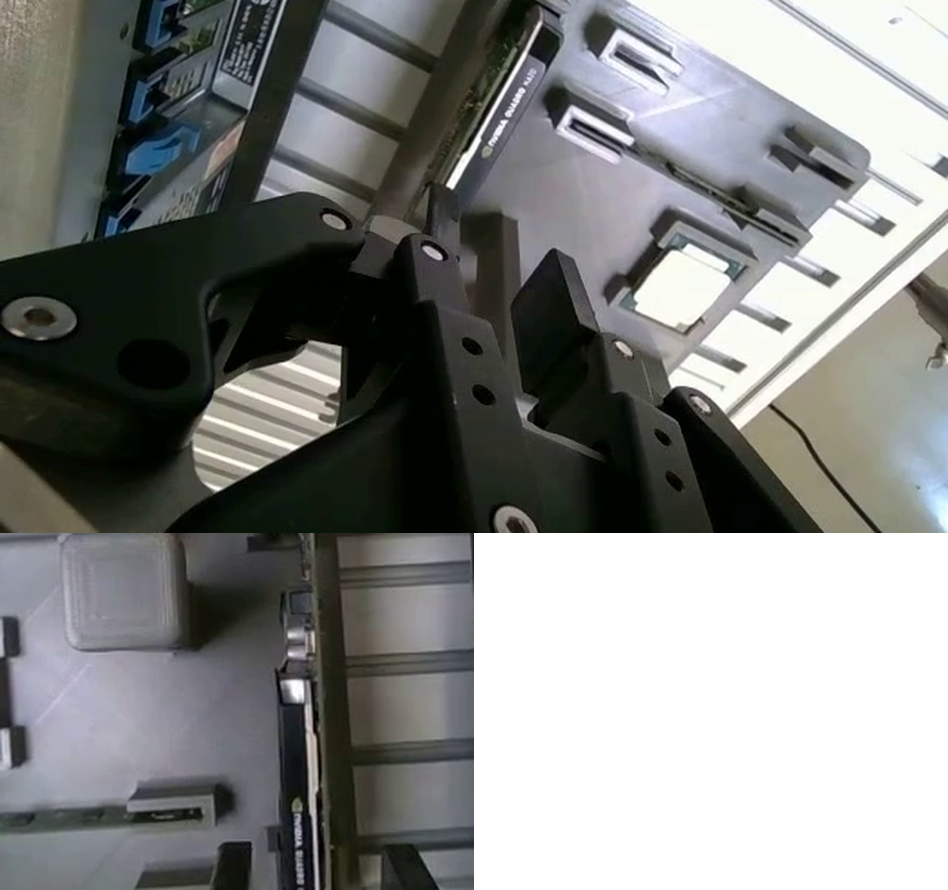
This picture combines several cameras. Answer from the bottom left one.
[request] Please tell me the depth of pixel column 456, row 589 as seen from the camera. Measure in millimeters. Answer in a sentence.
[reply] The range from the camera to pixel column 456, row 589 is 310mm.
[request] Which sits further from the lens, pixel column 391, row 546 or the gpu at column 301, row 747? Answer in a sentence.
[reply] Between the gpu at column 301, row 747 and pixel column 391, row 546, the one lying at greater depth is pixel column 391, row 546.
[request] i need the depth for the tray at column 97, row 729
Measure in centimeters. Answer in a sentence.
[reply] The tray at column 97, row 729 has a depth from the camera of 31.4cm.
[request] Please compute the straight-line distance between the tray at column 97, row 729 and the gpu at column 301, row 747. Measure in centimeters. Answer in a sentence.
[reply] distance from the tray at column 97, row 729 to the gpu at column 301, row 747 is roughly 11.1cm
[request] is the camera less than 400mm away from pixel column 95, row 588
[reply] yes
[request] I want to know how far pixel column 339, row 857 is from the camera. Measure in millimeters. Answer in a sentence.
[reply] The camera sees pixel column 339, row 857 at a depth of 289mm.
